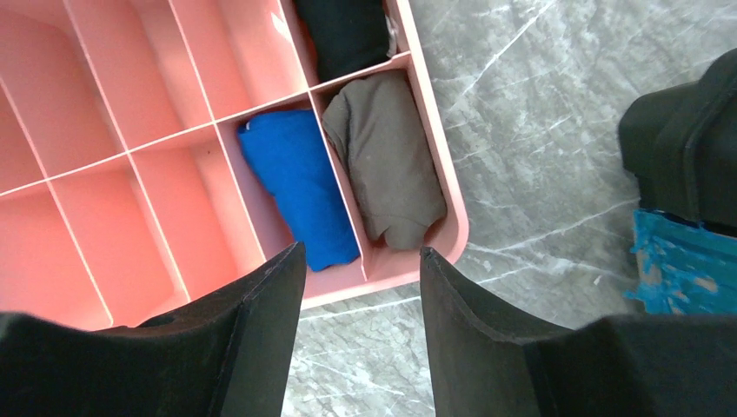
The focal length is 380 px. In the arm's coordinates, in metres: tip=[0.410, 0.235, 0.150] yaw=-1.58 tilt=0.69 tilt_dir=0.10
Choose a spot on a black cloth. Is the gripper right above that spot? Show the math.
Black cloth: pixel (346, 23)
Spot straight below the gripper: (379, 211)
Error right in the image ≈ -0.019 m
Error up in the image ≈ 0.108 m
Image right, in the arm's axes = (cos(yaw), sin(yaw)) = (cos(-1.58), sin(-1.58)) = (-0.009, -1.000)
Image up, in the arm's axes = (-sin(yaw), cos(yaw)) = (1.000, -0.009)
Move = error right × image right + error up × image up = -0.019 × (-0.009, -1.000) + 0.108 × (1.000, -0.009) = (0.108, 0.018) m
Target = tip + move = (0.410, 0.235) + (0.108, 0.018) = (0.518, 0.253) m
Distance to move = √(0.108² + 0.018²) = 0.109 m
Lined up (within 0.02 m)? 0.109 ≥ 0.02, so no
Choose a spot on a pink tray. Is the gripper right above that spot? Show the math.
Pink tray: pixel (142, 221)
Spot straight below the gripper: (379, 211)
Error right in the image ≈ -0.199 m
Error up in the image ≈ -0.021 m
Image right, in the arm's axes = (cos(yaw), sin(yaw)) = (cos(-1.58), sin(-1.58)) = (-0.009, -1.000)
Image up, in the arm's axes = (-sin(yaw), cos(yaw)) = (1.000, -0.009)
Move = error right × image right + error up × image up = -0.199 × (-0.009, -1.000) + (-0.021) × (1.000, -0.009) = (-0.019, 0.199) m
Target = tip + move = (0.410, 0.235) + (-0.019, 0.199) = (0.391, 0.434) m
Distance to move = √((-0.019)² + 0.199²) = 0.200 m
Lined up (within 0.02 m)? 0.200 ≥ 0.02, so no
